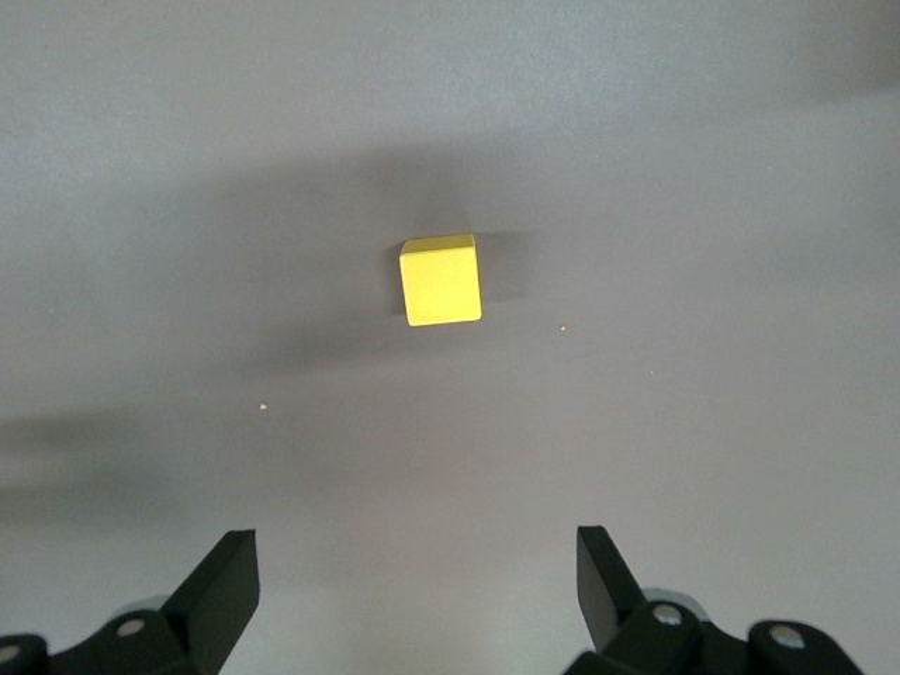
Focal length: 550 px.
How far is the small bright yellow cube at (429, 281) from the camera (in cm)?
35.7
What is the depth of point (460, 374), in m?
0.433
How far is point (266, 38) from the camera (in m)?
0.344
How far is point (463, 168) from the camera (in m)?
0.374
